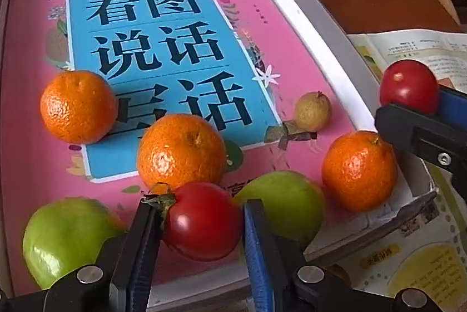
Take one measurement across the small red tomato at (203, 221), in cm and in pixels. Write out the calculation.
Actual size ~ 2.7 cm
Endpoints: (199, 261), (209, 182)
Size in the image = sqrt((209 - 199)**2 + (261 - 182)**2) = 80 px
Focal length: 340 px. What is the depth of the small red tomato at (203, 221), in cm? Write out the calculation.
Distance from the camera = focal length * actual size / size in the image = 340 * 2.7 / 80 = 11.5 cm
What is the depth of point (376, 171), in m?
0.149
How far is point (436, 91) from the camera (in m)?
0.132
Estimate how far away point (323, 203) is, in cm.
14.4
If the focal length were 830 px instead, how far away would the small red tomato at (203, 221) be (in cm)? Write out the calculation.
Distance from the camera = focal length * actual size / size in the image = 830 * 2.7 / 80 = 28.0 cm
